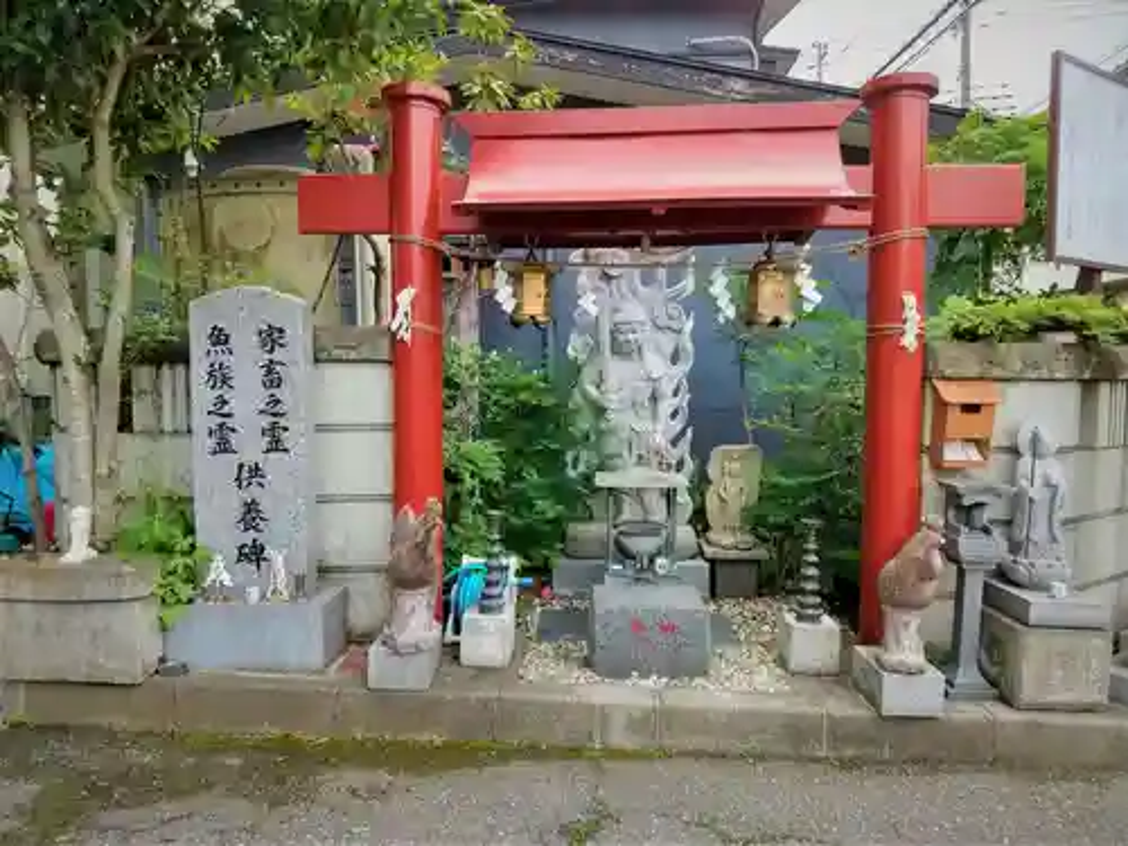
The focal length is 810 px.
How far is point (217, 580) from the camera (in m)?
5.51
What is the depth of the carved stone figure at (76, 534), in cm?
539.1
